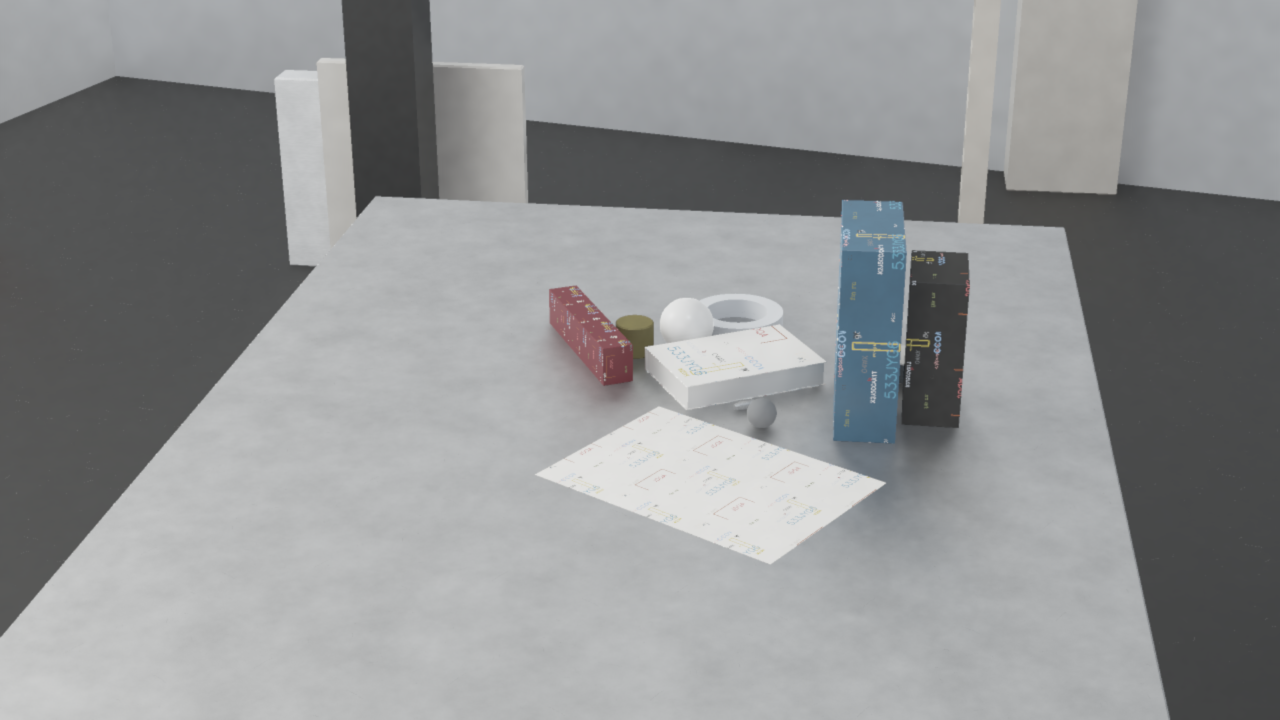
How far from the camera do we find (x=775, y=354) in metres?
2.10

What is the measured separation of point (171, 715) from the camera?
149.6 centimetres

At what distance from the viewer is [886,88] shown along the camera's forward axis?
513.2cm

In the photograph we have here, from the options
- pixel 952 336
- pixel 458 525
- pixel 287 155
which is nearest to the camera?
pixel 458 525

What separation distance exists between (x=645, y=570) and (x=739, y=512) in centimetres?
14.7

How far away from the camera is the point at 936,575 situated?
1700 millimetres

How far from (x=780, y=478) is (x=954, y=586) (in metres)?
0.26

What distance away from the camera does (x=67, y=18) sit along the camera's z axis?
18.951ft

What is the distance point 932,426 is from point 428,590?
622 millimetres

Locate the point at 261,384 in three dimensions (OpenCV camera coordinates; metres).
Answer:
(-0.438, 0.028, 2.094)

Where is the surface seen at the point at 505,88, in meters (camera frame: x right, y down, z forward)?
(-0.301, -0.609, 4.058)

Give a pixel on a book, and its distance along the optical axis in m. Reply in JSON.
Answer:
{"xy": [734, 366], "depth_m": 2.068}

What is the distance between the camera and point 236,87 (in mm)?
5904

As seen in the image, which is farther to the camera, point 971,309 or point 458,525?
point 971,309

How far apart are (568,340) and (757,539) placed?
515 mm

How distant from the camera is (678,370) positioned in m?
2.06

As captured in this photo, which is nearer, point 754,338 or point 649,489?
point 649,489

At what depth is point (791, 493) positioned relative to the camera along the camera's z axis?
6.065 feet

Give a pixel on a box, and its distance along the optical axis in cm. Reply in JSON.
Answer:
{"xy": [591, 335], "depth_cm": 210.5}
